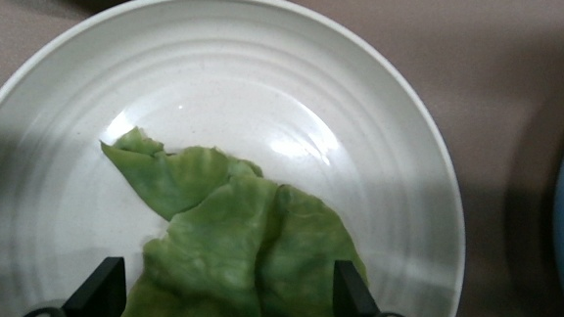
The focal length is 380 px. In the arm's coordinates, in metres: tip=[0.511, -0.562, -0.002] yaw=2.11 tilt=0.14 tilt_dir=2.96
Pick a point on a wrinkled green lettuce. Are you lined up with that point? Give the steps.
Wrinkled green lettuce: at (232, 292)
Spot straight below the gripper: (229, 280)
Error right in the picture ≈ 0.001 m
Error up in the picture ≈ 0.004 m
Picture right, in the arm's axes = (cos(yaw), sin(yaw)) = (cos(2.11), sin(2.11)) = (-0.513, 0.858)
Picture up, in the arm's axes = (-sin(yaw), cos(yaw)) = (-0.858, -0.513)
Move = error right * picture right + error up * picture up = 0.001 * (-0.513, 0.858) + 0.004 * (-0.858, -0.513) = (-0.004, -0.001) m
Goal = tip + move = (0.511, -0.562) + (-0.004, -0.001) = (0.507, -0.563) m
Distance to move = sqrt((-0.004)^2 + (-0.001)^2) = 0.004 m
Lined up (within 0.02 m)? 0.004 < 0.02, so yes
